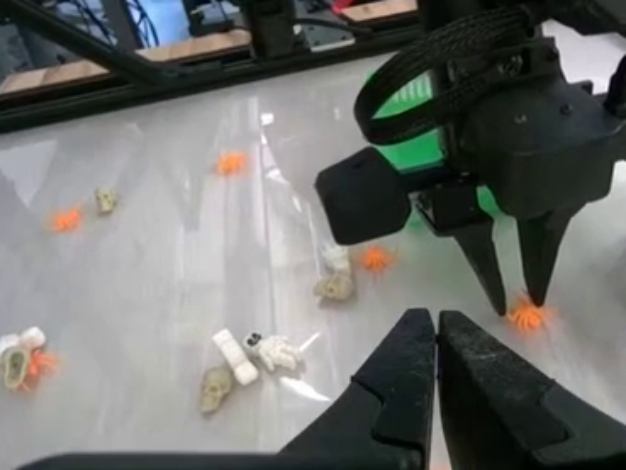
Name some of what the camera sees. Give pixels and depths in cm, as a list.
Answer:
- spider (530, 314): 30.4 cm

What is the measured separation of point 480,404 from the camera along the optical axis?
0.072 m

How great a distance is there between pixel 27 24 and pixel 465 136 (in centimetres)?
50.9

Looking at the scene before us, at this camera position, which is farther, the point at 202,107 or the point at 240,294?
the point at 202,107

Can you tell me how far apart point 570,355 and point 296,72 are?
46.1 cm

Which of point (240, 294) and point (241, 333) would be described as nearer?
point (241, 333)

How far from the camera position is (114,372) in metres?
0.340

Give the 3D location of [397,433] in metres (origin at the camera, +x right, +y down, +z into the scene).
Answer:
(0.010, 0.022, 0.060)

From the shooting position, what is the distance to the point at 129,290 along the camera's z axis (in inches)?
15.57

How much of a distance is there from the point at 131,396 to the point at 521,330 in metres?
0.223

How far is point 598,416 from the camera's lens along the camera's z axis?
0.061 m

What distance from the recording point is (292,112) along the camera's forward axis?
559mm

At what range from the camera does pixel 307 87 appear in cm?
59.9

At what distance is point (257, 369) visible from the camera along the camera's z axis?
0.317m

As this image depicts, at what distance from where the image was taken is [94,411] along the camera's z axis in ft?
1.054

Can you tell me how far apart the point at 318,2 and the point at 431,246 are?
0.407 m

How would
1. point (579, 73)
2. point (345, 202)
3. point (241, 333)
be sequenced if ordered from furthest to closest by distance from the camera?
point (579, 73) > point (241, 333) > point (345, 202)

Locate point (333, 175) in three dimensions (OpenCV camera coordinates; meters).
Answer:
(0.011, -0.029, 0.273)
